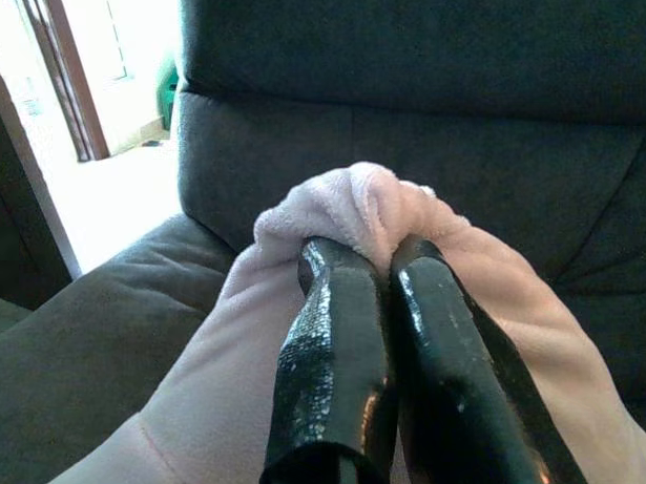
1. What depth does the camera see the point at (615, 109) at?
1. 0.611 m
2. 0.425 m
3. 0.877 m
2
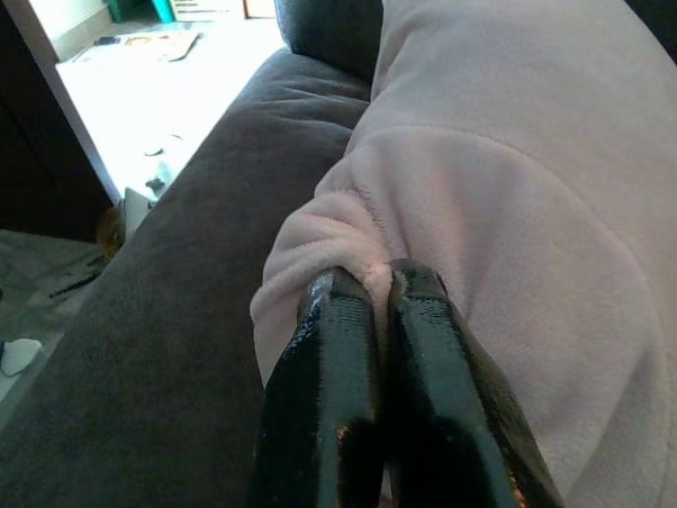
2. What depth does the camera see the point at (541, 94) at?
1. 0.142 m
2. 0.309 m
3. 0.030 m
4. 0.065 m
1
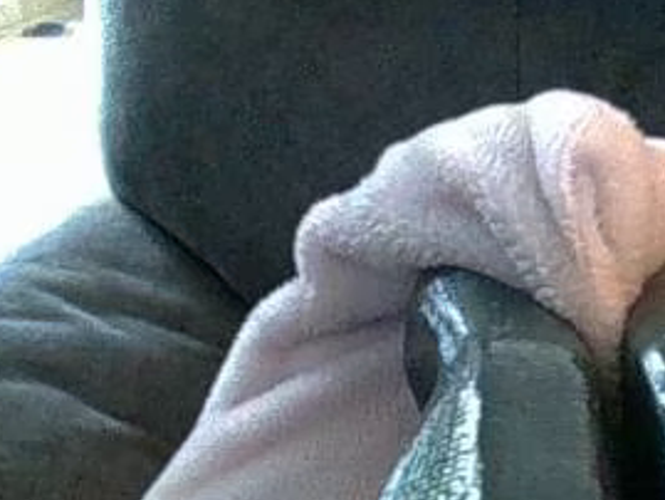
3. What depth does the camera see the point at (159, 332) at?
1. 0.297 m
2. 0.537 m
2
